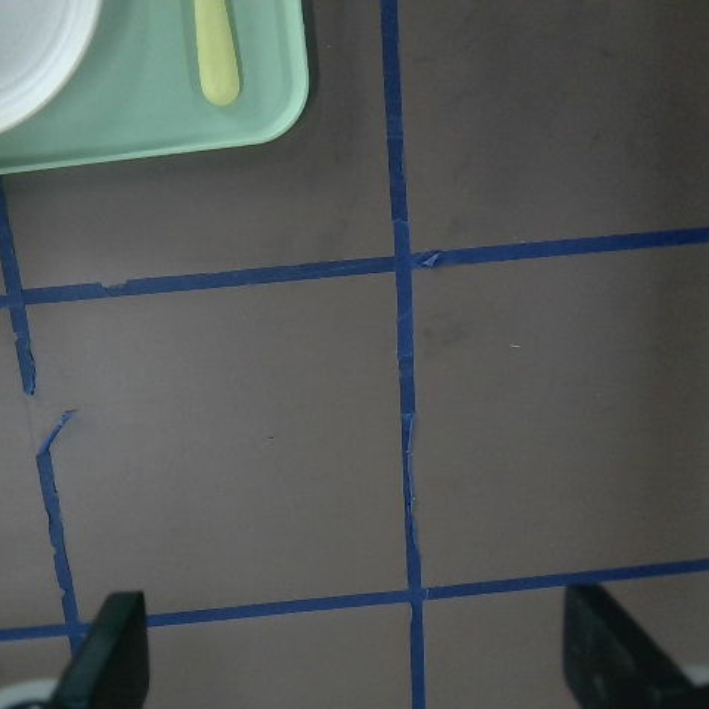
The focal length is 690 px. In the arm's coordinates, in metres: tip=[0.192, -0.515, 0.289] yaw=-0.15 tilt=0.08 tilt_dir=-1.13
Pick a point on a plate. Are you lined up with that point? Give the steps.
Plate: at (6, 55)
Where the gripper would land: (300, 369)
Offset right in the picture ≈ -0.163 m
Offset up in the picture ≈ 0.190 m
Picture right, in the arm's axes = (cos(yaw), sin(yaw)) = (cos(-0.15), sin(-0.15)) = (0.989, -0.149)
Picture up, in the arm's axes = (-sin(yaw), cos(yaw)) = (0.149, 0.989)
Move = offset right · picture right + offset up · picture up = -0.163 · (0.989, -0.149) + 0.190 · (0.149, 0.989) = (-0.133, 0.212) m
Goal = tip + move = (0.192, -0.515) + (-0.133, 0.212) = (0.059, -0.303) m
Distance to move = √((-0.133)² + 0.212²) = 0.250 m
Lined up (within 0.02 m)? 0.250 ≥ 0.02, so no
